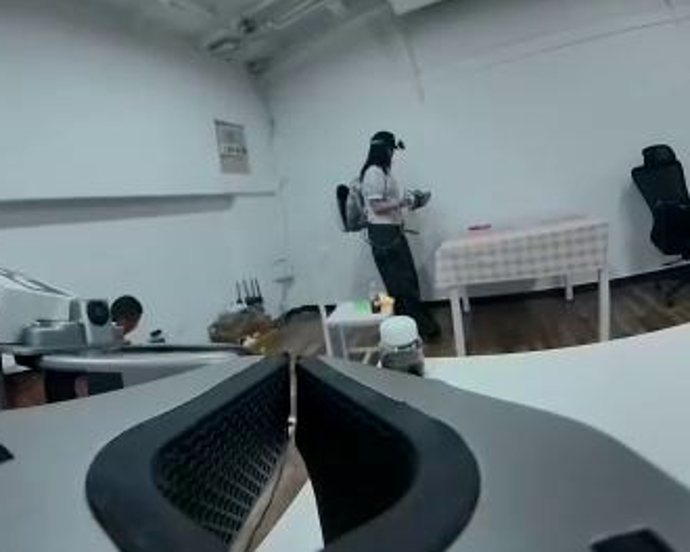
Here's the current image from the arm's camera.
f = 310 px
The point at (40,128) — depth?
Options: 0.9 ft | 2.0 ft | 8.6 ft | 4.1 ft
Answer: 4.1 ft
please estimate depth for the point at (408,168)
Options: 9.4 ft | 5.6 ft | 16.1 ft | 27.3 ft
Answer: 9.4 ft
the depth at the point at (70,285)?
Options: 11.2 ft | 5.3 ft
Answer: 5.3 ft
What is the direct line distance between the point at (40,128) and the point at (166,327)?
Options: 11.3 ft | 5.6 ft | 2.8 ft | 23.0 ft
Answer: 5.6 ft
